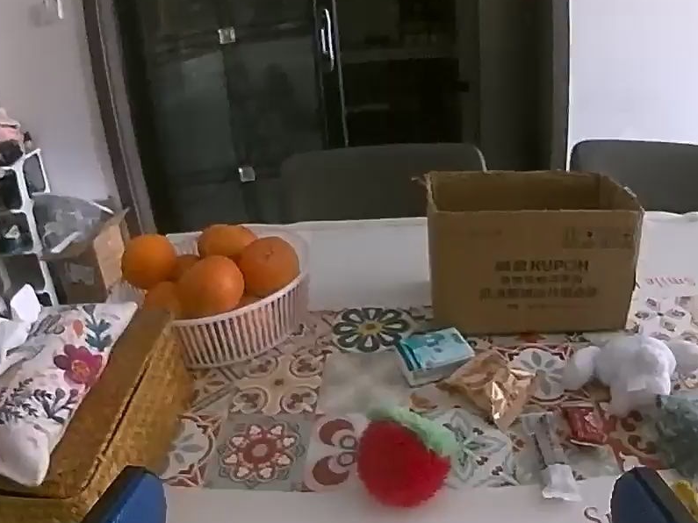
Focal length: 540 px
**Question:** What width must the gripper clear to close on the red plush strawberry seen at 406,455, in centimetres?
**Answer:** 7.4 cm

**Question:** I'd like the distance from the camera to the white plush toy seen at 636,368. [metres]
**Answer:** 0.471 m

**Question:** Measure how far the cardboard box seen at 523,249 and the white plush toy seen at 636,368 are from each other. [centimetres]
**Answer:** 17.2 cm

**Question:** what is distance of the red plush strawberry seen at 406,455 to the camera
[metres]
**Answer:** 0.405 m

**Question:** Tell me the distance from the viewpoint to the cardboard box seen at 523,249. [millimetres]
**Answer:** 553 mm

